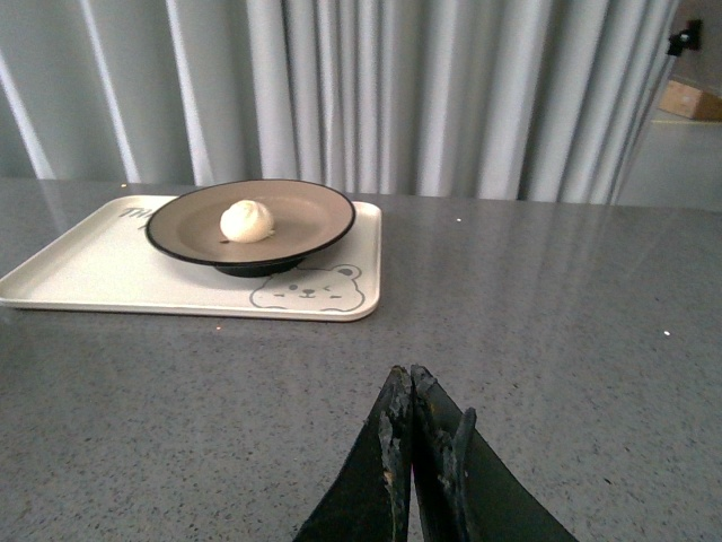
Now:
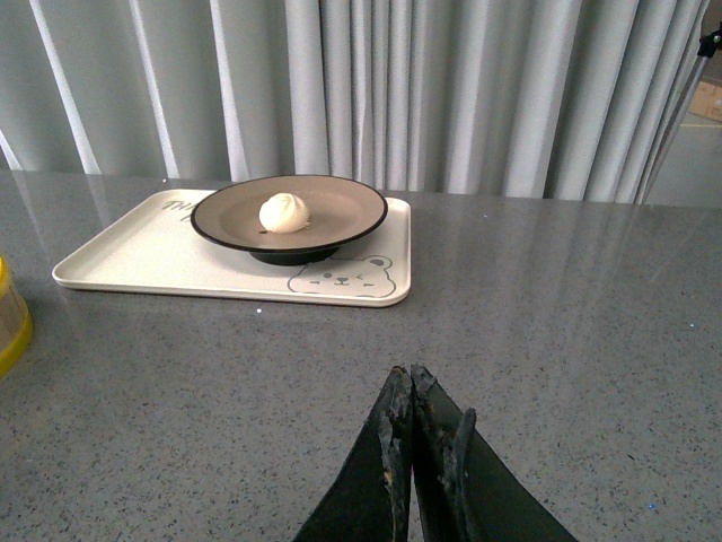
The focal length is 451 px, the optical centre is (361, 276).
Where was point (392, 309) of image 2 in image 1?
[360, 324]
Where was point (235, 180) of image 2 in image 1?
[199, 184]
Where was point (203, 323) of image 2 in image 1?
[157, 344]
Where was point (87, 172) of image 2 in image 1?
[39, 176]
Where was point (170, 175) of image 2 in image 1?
[131, 179]
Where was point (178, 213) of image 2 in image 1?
[136, 222]
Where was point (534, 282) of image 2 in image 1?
[507, 290]
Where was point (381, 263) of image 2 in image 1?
[350, 273]
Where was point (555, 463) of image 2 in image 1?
[529, 491]
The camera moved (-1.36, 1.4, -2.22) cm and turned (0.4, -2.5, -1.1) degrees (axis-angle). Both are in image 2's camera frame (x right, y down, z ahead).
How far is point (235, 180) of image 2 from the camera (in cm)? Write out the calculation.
Match in image 1: (199, 184)
Lens distortion: small
Corrected for the turn = (199, 184) rotated by (-0.4, 2.5, 1.1) degrees = (223, 186)
Disparity in x = 223 - 235 = -12 px
Pixels from centre = 223 - 361 = -138 px
Depth = (focal length * move right - pixels from centre * move ahead) / disparity = (451 * (-1.36) - (-138) * (-2.22)) / (-12) = (-613.36 - 306.36) / (-12) = -919.72 / (-12) = 76.6 cm
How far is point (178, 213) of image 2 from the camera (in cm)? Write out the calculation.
Match in image 1: (136, 222)
Lens distortion: small
Corrected for the turn = (136, 222) rotated by (-0.4, 2.5, 1.1) degrees = (161, 222)
Disparity in x = 161 - 178 = -17 px
Pixels from centre = 161 - 361 = -200 px
Depth = (focal length * move right - pixels from centre * move ahead) / disparity = (451 * (-1.36) - (-200) * (-2.22)) / (-17) = (-613.36 - 444) / (-17) = -1057.36 / (-17) = 62.2 cm
